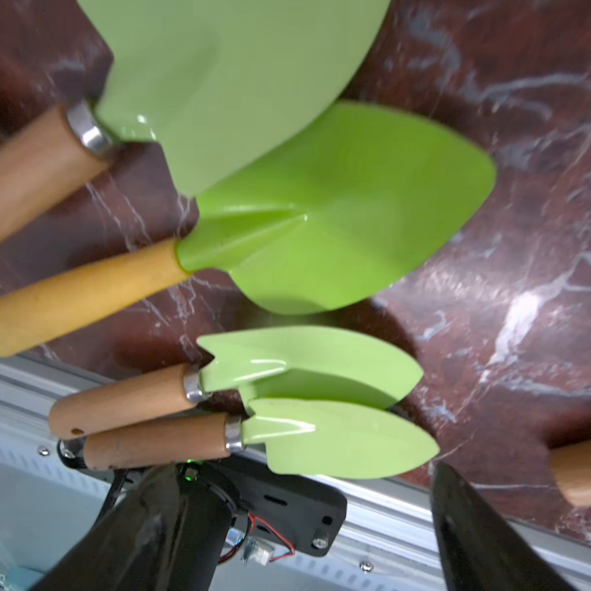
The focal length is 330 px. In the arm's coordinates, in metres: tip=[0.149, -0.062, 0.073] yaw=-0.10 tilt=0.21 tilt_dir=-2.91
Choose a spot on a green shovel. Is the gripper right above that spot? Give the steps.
Green shovel: pixel (285, 362)
Going straight down, the gripper lands at: (329, 342)
Gap right in the picture ≈ -0.021 m
Gap up in the picture ≈ -0.016 m
Picture right, in the arm's axes = (cos(yaw), sin(yaw)) = (cos(-0.10), sin(-0.10)) = (0.995, -0.100)
Picture up, in the arm's axes = (-sin(yaw), cos(yaw)) = (0.100, 0.995)
Move = gap right * picture right + gap up * picture up = -0.021 * (0.995, -0.100) + (-0.016) * (0.100, 0.995) = (-0.022, -0.014) m
Goal = tip + move = (0.149, -0.062) + (-0.022, -0.014) = (0.127, -0.076) m
Distance to move = sqrt((-0.022)^2 + (-0.014)^2) = 0.026 m
Lined up (within 0.02 m)? 0.026 >= 0.02, so no
